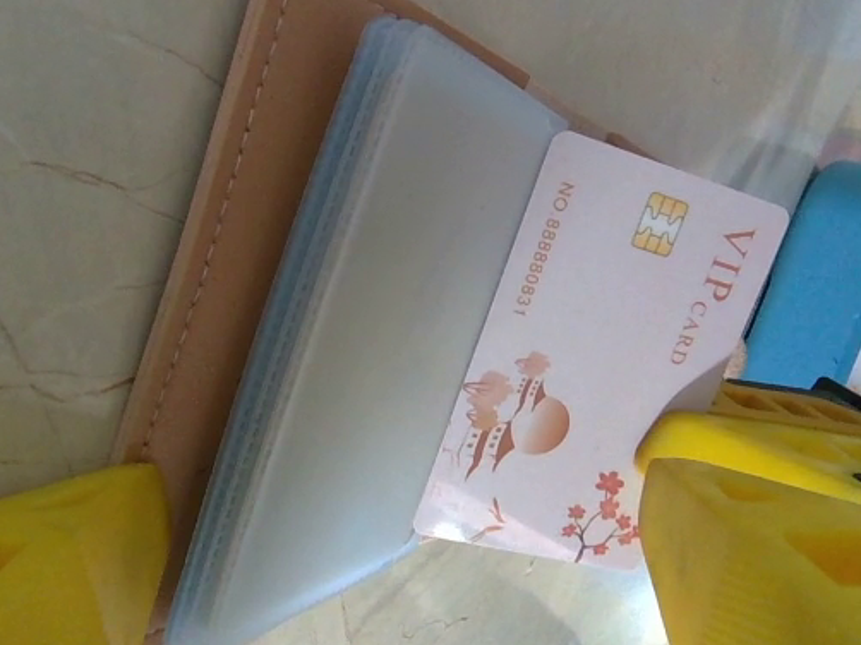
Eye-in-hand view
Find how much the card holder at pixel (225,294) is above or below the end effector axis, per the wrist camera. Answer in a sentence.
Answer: The vertical component of the card holder's offset from the gripper axis, in the wrist image, is 2.6 cm up.
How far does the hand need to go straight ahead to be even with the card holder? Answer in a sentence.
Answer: Only counting the approach direction, the card holder is forward of the fingertip plane by 1.1 cm.
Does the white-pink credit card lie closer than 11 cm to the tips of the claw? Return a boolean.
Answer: true
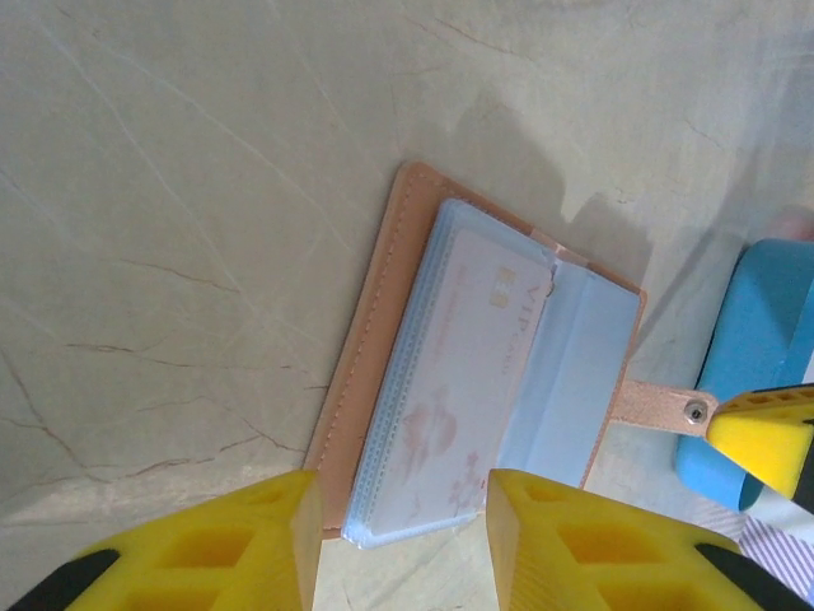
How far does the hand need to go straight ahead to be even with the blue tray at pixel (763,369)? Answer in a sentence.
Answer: Only counting the approach direction, the blue tray at pixel (763,369) is forward of the fingertip plane by 19.2 cm.
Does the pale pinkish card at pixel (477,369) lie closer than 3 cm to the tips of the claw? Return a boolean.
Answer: false
